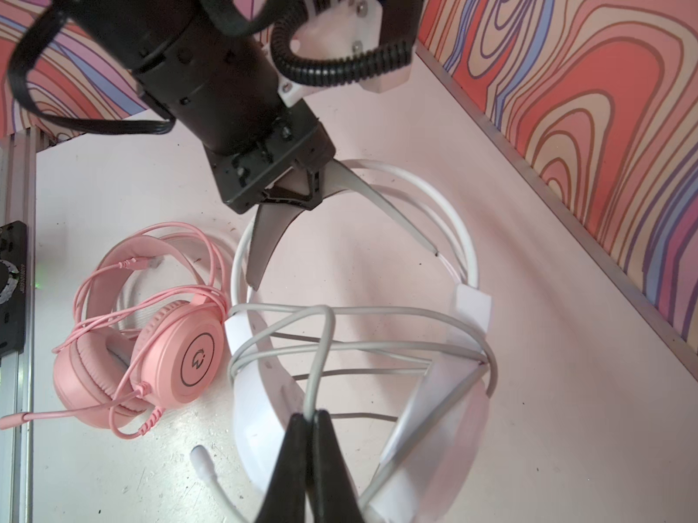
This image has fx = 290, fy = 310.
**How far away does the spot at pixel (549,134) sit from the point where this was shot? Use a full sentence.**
From where the picture was taken, the spot at pixel (549,134) is about 44.4 centimeters away.

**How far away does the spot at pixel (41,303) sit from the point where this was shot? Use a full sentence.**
From where the picture was taken, the spot at pixel (41,303) is about 35.8 centimeters away.

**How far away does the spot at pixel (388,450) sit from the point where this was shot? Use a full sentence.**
From where the picture was taken, the spot at pixel (388,450) is about 13.3 centimeters away.

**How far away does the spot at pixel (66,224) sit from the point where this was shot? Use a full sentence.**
From where the picture was taken, the spot at pixel (66,224) is about 40.6 centimeters away.

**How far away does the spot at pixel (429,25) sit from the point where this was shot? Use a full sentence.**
From where the picture was taken, the spot at pixel (429,25) is about 56.1 centimeters away.

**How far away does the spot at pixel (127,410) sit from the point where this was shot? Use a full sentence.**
From where the picture was taken, the spot at pixel (127,410) is about 26.0 centimeters away.

